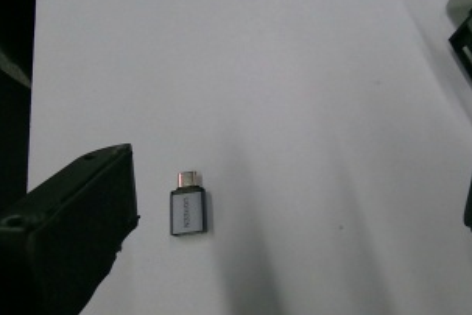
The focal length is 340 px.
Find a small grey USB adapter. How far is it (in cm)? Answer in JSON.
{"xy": [187, 195], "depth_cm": 14.3}
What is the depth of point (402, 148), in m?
0.15
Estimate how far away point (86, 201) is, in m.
0.07
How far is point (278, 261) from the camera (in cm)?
13.6
